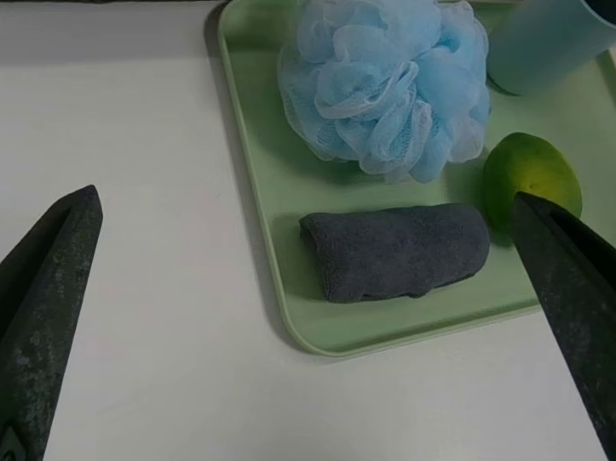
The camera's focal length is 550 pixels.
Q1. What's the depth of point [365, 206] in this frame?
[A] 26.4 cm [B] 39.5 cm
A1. [B]

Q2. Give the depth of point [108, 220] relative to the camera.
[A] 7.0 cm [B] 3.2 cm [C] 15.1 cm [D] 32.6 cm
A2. [D]

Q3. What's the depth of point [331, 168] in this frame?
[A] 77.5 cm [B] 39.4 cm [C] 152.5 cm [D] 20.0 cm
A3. [B]

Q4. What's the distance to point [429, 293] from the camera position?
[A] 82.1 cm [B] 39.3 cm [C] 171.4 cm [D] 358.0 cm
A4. [B]

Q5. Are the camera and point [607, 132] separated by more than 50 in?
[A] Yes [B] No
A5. [B]

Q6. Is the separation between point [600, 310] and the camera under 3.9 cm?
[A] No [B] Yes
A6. [A]

